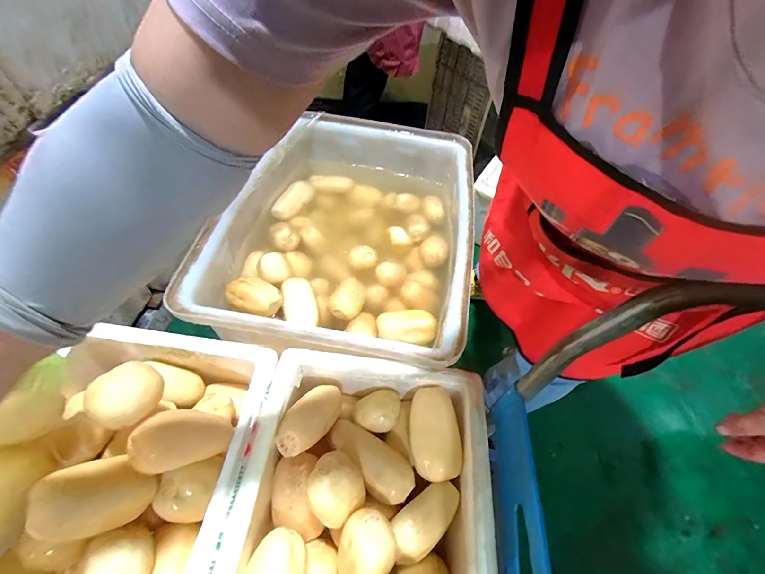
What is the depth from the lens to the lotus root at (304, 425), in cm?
59.3
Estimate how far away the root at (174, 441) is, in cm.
51.7
